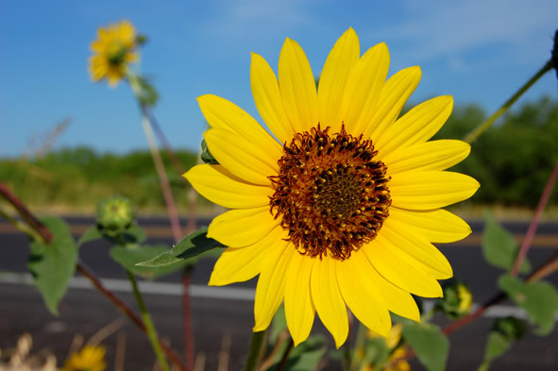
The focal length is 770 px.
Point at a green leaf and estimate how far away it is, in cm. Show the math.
Position in the image: (53, 262)
Edge pixels: (50, 311), (57, 218)
Size in the image = sqrt((57 - 50)**2 + (311 - 218)**2) = 93 px
Actual size ~ 3.8 cm
Depth = focal length * actual size / size in the image = 770 * 3.8 / 93 = 31.5 cm
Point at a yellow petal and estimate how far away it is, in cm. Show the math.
Position in the image: (336, 78)
Edge pixels: (324, 126), (349, 28)
Size in the image = sqrt((349 - 324)**2 + (126 - 28)**2) = 101 px
Actual size ~ 3.1 cm
Depth = focal length * actual size / size in the image = 770 * 3.1 / 101 = 23.6 cm
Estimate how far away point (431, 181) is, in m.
0.25
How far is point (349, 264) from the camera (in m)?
0.25
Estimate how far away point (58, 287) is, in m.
0.31
